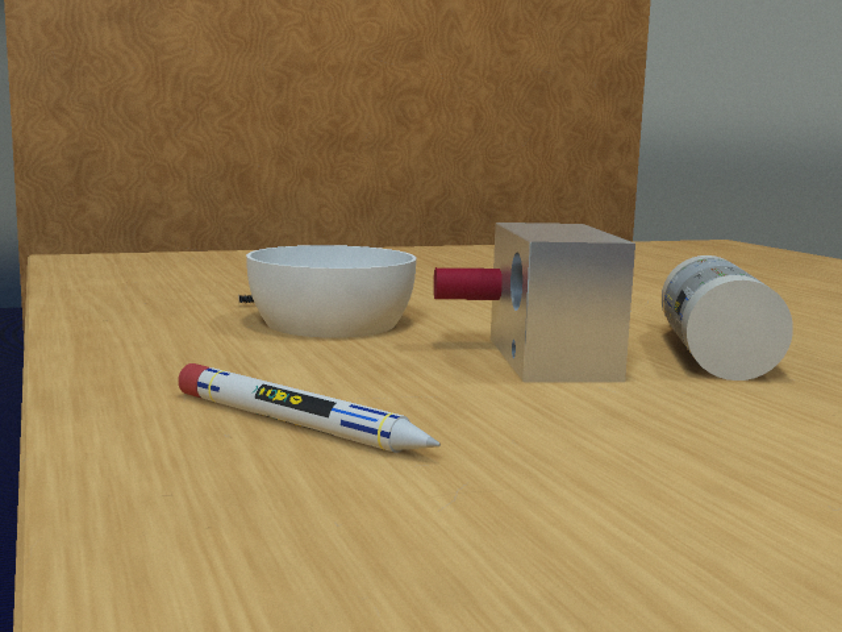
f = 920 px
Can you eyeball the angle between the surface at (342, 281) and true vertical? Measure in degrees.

3

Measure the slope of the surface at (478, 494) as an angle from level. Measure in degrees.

0

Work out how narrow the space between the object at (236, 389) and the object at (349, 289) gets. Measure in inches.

4

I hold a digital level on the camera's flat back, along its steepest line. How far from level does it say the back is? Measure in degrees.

79

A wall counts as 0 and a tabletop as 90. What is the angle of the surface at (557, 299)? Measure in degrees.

0

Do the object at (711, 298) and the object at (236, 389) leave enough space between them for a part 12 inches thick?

no

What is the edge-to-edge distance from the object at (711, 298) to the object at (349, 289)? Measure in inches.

5

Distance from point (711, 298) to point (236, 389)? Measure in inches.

8

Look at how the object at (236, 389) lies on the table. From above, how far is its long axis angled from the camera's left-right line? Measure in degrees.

36

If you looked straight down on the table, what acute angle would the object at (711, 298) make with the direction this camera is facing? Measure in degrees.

7

